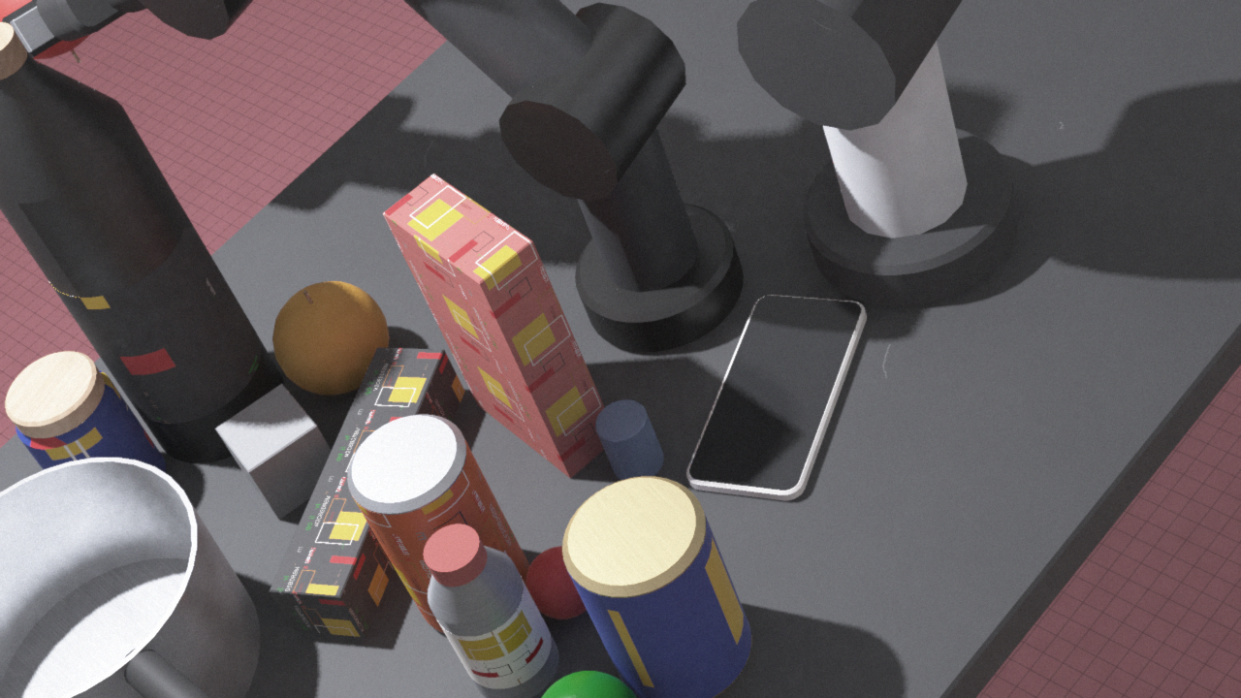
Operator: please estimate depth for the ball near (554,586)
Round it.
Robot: 115 cm.
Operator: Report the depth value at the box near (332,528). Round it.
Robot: 121 cm.
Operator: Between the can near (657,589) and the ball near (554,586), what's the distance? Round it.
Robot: 12 cm.
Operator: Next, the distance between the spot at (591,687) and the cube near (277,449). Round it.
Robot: 28 cm.
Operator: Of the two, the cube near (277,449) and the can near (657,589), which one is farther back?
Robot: The cube.
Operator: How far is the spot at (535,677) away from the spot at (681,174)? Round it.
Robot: 39 cm.
